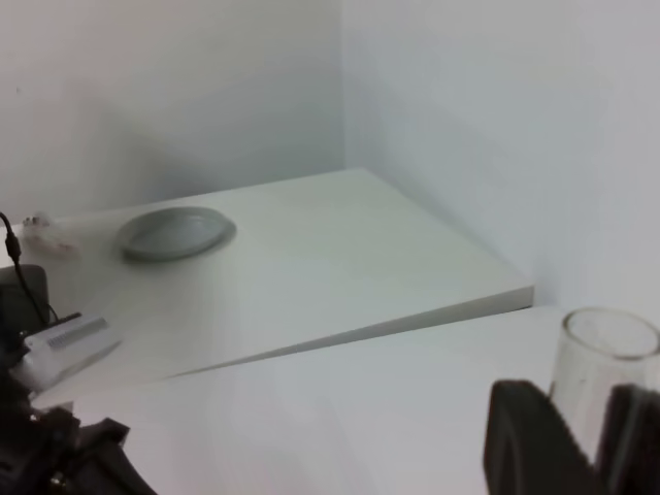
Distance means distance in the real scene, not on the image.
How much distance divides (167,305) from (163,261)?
0.525 ft

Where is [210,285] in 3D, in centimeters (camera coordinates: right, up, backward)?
(-17.0, -3.0, -98.4)

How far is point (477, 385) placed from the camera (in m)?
0.70

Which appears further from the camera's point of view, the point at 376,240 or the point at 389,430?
the point at 376,240

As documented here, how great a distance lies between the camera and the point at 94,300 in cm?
96.0

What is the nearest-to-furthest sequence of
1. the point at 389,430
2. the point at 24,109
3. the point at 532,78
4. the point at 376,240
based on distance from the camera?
1. the point at 389,430
2. the point at 532,78
3. the point at 376,240
4. the point at 24,109

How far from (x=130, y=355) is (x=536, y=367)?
504 mm

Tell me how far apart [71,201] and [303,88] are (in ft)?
2.10

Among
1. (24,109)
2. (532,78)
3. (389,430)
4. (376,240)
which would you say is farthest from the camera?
(24,109)

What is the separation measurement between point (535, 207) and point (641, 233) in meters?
0.20

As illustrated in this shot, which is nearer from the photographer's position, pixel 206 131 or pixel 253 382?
pixel 253 382

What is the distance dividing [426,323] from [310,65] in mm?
867

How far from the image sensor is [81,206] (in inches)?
62.32

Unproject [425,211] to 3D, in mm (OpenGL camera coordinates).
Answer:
(201, 102, -1189)

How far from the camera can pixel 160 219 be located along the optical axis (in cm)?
124.2

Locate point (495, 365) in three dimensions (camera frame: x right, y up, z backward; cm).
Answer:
(20.4, -11.6, -72.9)

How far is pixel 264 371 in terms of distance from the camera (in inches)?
29.33

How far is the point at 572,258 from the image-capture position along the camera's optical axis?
2.628ft

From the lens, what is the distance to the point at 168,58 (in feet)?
4.74

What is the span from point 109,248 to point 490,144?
0.68m

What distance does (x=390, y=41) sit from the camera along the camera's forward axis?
4.034 ft

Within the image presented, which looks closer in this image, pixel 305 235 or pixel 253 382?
pixel 253 382

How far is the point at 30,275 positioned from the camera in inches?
38.60
